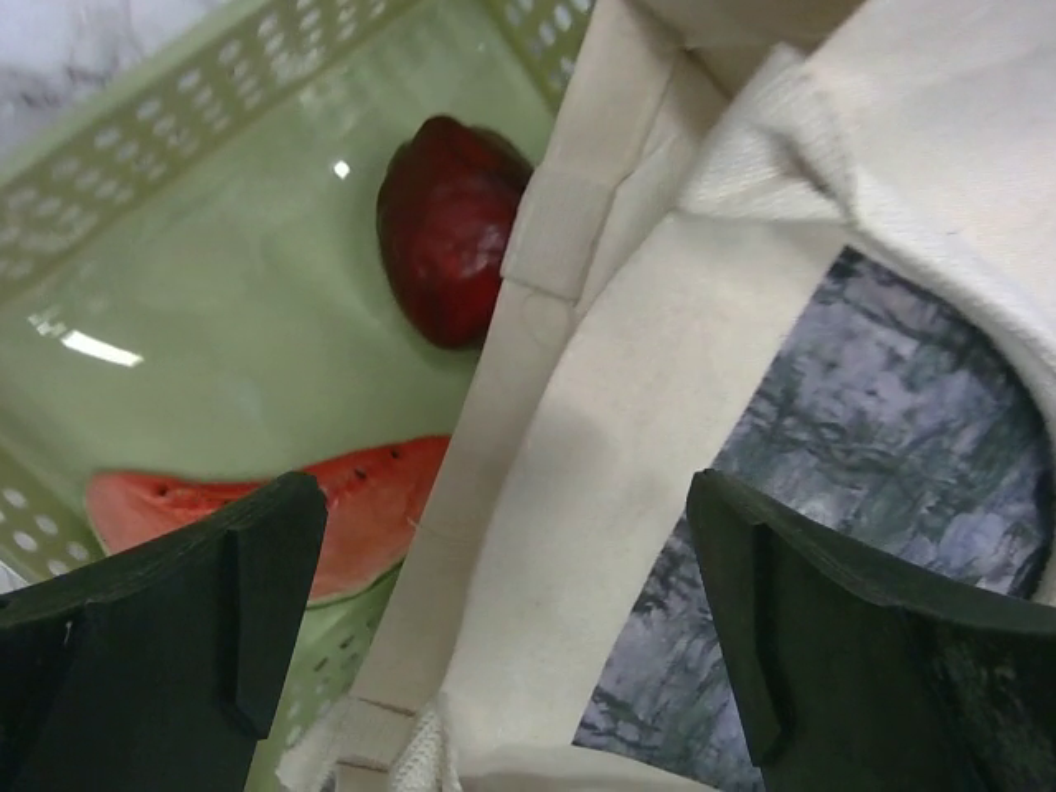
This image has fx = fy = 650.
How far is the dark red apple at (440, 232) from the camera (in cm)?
24.1
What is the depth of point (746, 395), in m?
0.185
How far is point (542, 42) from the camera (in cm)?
26.9
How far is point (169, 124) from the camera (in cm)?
20.9
